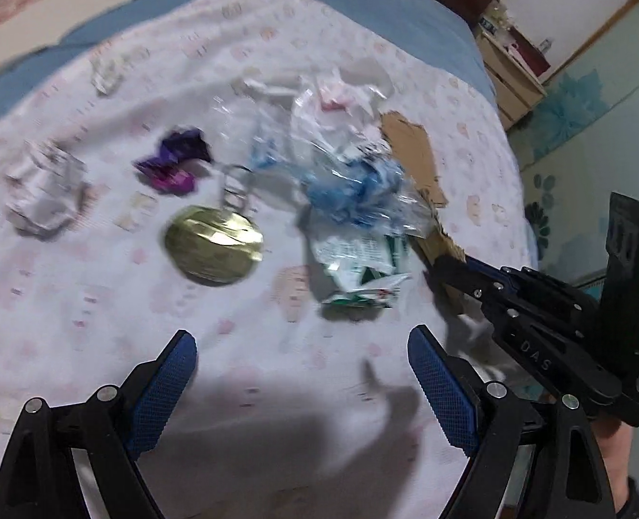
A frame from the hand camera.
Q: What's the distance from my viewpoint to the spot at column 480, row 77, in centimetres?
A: 51.1 centimetres.
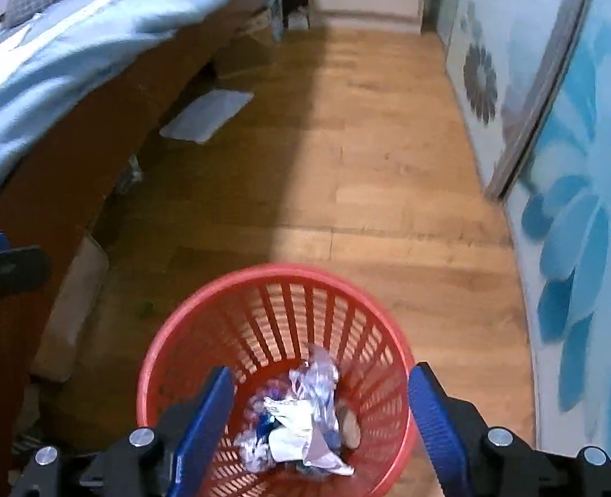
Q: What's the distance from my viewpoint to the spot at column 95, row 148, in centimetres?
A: 34.9 centimetres.
